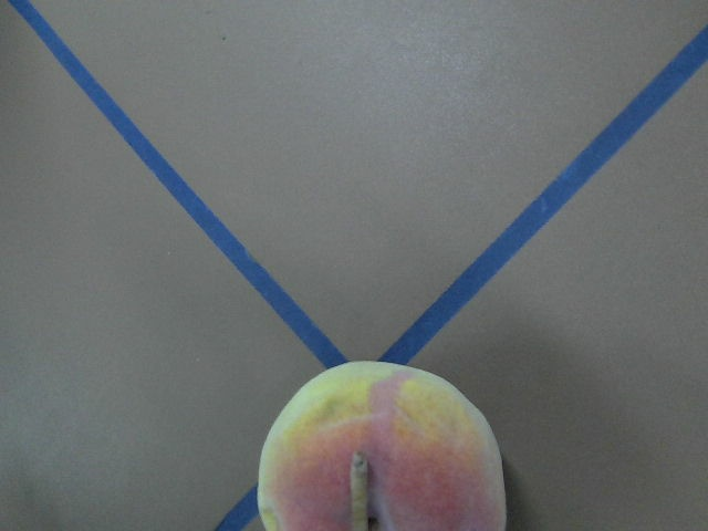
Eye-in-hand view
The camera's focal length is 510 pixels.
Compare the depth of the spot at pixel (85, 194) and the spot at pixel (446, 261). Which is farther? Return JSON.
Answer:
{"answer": "spot at pixel (85, 194)"}
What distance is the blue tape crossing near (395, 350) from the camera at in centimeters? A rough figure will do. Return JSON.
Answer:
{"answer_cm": 22}
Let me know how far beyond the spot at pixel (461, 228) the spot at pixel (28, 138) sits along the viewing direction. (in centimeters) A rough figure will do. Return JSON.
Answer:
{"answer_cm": 9}
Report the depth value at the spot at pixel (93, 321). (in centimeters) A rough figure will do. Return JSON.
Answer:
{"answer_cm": 27}
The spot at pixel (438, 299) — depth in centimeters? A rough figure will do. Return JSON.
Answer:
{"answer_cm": 22}
